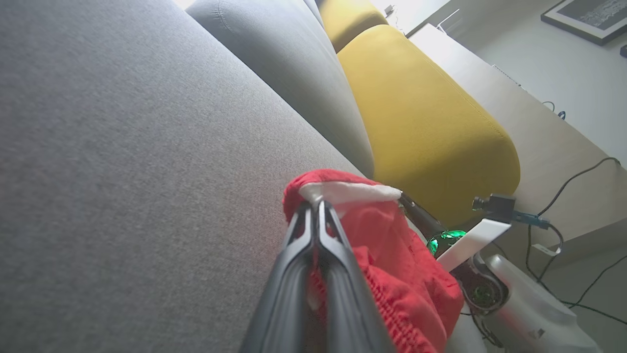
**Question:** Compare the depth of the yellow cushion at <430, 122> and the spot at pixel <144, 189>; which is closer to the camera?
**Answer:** the spot at pixel <144, 189>

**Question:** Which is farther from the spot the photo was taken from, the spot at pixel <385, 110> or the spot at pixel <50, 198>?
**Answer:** the spot at pixel <385, 110>

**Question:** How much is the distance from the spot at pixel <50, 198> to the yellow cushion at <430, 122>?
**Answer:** 0.757 metres

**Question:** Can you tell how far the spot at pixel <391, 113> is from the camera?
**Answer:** 0.798 metres

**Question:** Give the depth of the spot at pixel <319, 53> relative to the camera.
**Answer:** 0.730 metres

